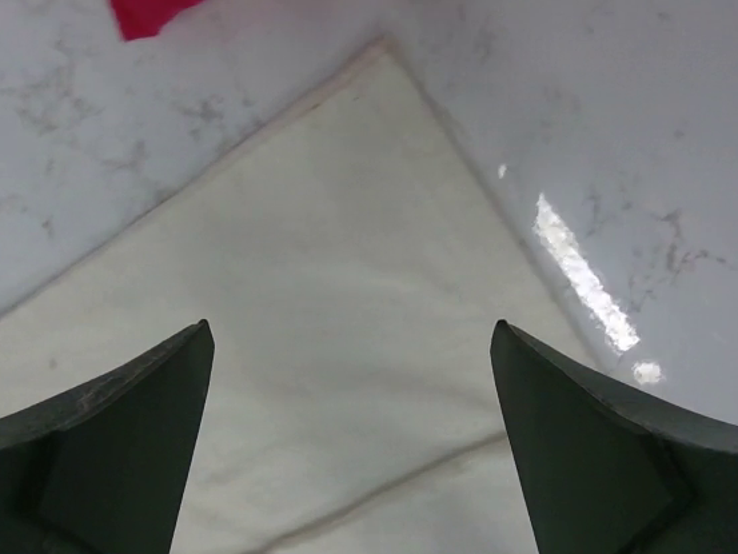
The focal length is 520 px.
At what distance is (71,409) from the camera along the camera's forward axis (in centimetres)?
8.7

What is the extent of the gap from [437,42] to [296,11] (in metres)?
0.055

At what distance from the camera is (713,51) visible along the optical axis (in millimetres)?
179

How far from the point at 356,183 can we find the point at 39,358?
0.626 ft

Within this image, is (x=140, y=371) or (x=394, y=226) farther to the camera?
(x=394, y=226)

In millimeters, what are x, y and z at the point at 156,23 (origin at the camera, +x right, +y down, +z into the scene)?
(-76, -91, 182)

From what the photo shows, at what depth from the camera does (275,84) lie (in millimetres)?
205

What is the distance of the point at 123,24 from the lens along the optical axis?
0.182 meters

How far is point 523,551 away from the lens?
252 mm

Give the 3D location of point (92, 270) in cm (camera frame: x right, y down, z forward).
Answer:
(-13.1, -0.3, 24.3)

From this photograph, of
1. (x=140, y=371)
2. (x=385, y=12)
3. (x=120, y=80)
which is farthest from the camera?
(x=120, y=80)

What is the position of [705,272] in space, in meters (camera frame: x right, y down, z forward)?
(0.128, -0.002, 0.201)

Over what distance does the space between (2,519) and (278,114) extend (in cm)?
17.5

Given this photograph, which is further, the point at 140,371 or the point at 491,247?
the point at 491,247

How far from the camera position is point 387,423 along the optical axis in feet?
0.796

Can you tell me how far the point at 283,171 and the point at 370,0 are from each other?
7.3cm

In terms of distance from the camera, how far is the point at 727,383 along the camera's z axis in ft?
0.696

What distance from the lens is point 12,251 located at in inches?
9.75

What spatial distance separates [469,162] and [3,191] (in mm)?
214

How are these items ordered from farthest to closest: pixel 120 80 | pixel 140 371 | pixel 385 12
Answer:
1. pixel 120 80
2. pixel 385 12
3. pixel 140 371

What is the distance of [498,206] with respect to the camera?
20.5cm

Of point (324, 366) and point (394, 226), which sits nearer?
point (394, 226)

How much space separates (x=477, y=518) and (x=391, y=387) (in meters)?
0.078
